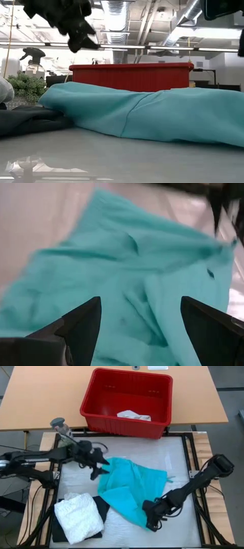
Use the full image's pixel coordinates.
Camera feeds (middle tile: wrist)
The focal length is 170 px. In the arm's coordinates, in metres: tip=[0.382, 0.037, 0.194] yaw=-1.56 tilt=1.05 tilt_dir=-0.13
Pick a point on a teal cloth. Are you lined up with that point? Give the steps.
Teal cloth: pixel (134, 259)
Where the gripper would land, going straight down: (106, 362)
Error right in the image ≈ 0.046 m
Error up in the image ≈ 0.208 m
Image right, in the arm's axes = (cos(yaw), sin(yaw)) = (cos(-1.56), sin(-1.56)) = (0.011, -1.000)
Image up, in the arm's axes = (-sin(yaw), cos(yaw)) = (1.000, 0.011)
Move = error right × image right + error up × image up = 0.046 × (0.011, -1.000) + 0.208 × (1.000, 0.011) = (0.209, -0.044) m
New position = tip + move = (0.382, 0.037) + (0.209, -0.044) = (0.591, -0.007) m
Distance to move = √(0.209² + (-0.044)²) = 0.214 m
Lined up (within 0.02 m)? 0.214 ≥ 0.02, so no
